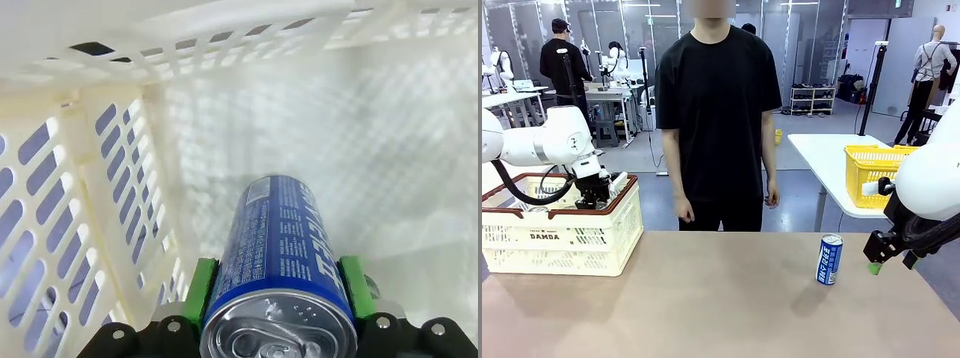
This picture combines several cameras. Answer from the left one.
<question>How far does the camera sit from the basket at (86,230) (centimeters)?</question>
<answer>14.0 cm</answer>
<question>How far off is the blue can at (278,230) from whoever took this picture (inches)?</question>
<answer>5.5 in</answer>
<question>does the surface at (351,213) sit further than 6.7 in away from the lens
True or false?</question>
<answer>true</answer>
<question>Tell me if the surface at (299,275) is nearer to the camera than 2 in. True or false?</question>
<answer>false</answer>
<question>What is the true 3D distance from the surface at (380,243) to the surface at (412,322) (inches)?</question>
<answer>3.1 in</answer>
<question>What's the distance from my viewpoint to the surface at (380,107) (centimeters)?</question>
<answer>20.1 cm</answer>
